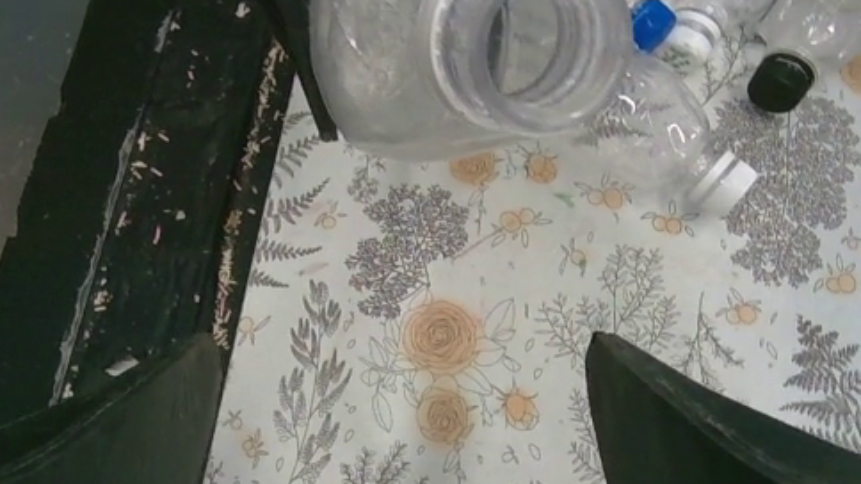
How far away is the blue cap at pixel (x=653, y=22) from the hand's fingertips?
(1) 161 mm
(2) 318 mm
(2) 318 mm
How far away is the white cap at pixel (x=730, y=178) from the hand's fingertips?
(1) 142 mm
(2) 266 mm
(2) 266 mm
